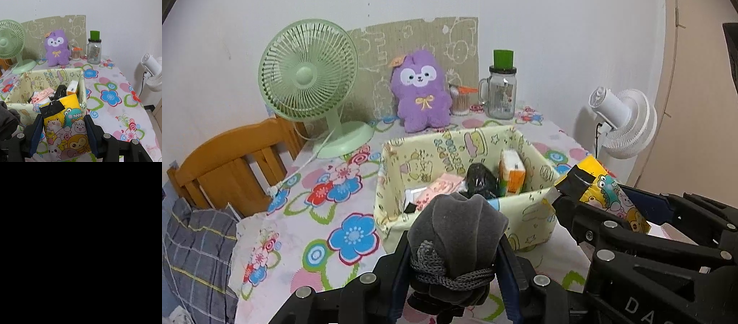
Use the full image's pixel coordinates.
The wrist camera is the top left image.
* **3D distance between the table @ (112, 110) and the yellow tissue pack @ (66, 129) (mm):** 238
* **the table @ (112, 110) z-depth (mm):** 296
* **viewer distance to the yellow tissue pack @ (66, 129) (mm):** 94
